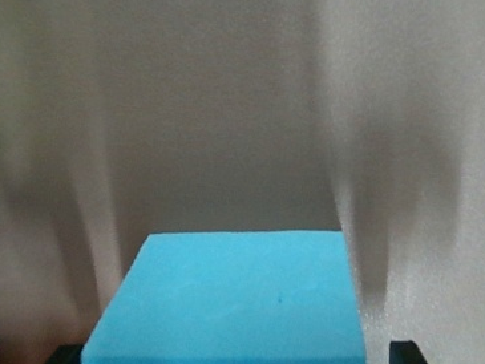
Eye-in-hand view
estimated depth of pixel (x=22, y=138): 159 millimeters
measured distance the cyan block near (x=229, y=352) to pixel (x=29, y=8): 108 millimeters
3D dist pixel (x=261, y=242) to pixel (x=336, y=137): 39 millimeters
